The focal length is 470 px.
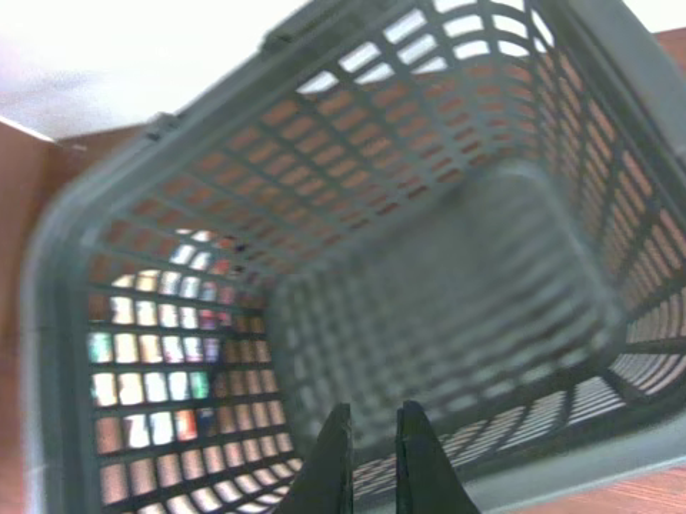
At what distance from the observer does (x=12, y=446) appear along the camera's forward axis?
82.0 cm

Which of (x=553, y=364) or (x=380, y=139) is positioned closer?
(x=553, y=364)

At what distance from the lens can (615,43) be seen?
20.4 cm

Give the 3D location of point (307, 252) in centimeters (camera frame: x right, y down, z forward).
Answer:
(-4.1, -0.6, 56.3)

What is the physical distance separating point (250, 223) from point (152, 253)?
98mm

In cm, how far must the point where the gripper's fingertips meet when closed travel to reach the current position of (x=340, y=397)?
43.1

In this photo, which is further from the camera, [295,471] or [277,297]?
[277,297]

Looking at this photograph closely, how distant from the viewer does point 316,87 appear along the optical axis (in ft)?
1.176

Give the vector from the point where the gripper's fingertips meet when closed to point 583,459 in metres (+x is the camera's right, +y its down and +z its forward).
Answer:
(0.095, 0.052, 0.094)

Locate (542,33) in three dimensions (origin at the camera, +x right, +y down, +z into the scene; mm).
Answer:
(127, -143, 284)

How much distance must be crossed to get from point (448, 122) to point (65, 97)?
0.686 metres

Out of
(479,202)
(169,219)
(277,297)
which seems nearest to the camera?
(169,219)

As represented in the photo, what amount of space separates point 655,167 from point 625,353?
21.6cm

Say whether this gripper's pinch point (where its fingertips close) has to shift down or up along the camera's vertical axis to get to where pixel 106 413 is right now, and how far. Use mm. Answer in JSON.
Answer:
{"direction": "down", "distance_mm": 85}

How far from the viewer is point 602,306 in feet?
1.295

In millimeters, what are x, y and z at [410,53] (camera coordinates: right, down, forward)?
(51, -151, 340)

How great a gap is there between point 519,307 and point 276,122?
279 millimetres

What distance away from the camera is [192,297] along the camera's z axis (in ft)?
1.617

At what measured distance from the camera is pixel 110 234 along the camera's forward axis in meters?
0.425

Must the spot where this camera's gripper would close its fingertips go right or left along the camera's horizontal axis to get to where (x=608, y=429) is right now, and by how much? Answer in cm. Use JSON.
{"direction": "right", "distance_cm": 10.5}

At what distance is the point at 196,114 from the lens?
1.150 ft

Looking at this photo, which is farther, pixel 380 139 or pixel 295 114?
pixel 380 139

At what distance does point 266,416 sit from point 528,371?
0.275 m

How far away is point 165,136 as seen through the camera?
1.174ft

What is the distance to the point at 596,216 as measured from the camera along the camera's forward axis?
379 millimetres

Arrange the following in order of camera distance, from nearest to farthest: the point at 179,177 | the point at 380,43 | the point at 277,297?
the point at 380,43 → the point at 179,177 → the point at 277,297

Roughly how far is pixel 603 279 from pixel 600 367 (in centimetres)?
7.8
